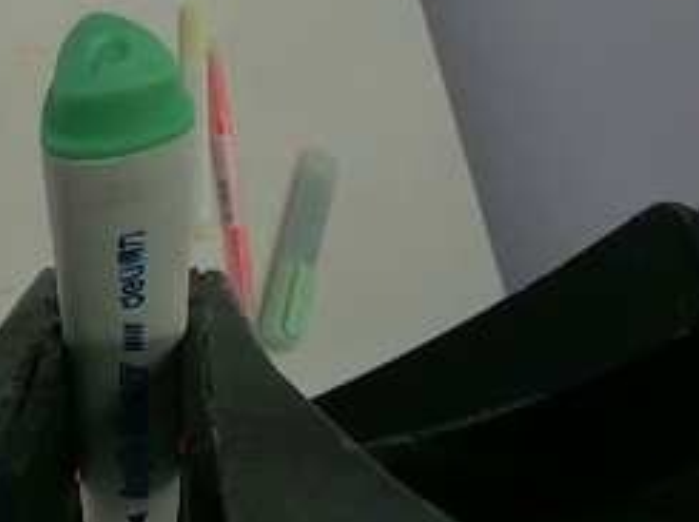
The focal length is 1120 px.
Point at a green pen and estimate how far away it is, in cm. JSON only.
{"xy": [292, 286], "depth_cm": 58.4}
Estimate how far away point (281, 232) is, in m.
0.61
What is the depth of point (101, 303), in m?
0.11
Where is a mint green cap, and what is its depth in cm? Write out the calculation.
Position in the image: (115, 104)
Edges: (49, 87), (181, 87)
Span in pixels = 181 - 49 = 132 px
True span ≈ 1.2 cm
Distance = focal length × true span / span in pixels = 1120 × 1.2 / 132 = 10.2 cm
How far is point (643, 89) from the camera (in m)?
0.74
